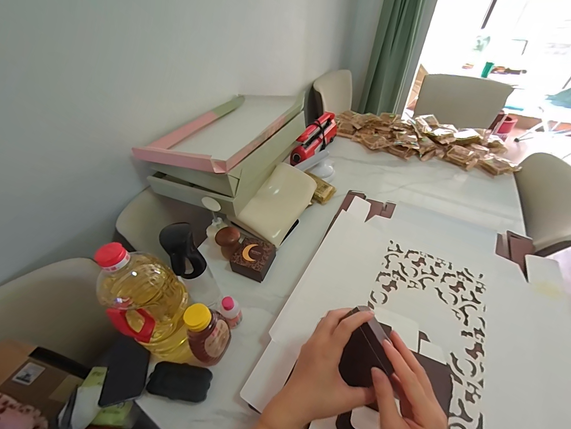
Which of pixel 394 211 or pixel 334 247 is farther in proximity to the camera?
pixel 394 211

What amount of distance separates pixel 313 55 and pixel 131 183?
45.12 inches

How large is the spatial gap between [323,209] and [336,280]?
0.914 ft

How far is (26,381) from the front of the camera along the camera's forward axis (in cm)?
46.2

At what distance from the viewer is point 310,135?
920 mm

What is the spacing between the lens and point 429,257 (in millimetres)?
608

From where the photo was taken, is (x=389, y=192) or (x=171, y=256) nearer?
(x=171, y=256)

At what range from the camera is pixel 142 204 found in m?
0.698

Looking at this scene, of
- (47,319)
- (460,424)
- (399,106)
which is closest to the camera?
(460,424)

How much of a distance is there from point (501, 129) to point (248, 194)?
2.599 meters

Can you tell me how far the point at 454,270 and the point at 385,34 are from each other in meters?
1.522

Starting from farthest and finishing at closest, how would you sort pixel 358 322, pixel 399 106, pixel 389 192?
pixel 399 106 > pixel 389 192 > pixel 358 322

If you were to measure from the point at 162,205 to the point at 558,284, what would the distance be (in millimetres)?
997

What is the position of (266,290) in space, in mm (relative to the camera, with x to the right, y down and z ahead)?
(-46, 185, 593)

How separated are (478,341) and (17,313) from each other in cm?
96.2

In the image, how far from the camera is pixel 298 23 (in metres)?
1.103

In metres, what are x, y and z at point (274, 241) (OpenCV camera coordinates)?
(-0.029, 0.075, 0.669)

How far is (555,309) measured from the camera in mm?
488

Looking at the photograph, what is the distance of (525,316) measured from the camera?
0.490 metres

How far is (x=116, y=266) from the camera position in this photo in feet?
1.080

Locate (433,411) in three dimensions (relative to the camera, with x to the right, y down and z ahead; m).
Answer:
(0.161, 0.215, 0.266)

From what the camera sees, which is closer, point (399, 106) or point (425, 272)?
point (425, 272)

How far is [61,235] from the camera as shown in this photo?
543mm
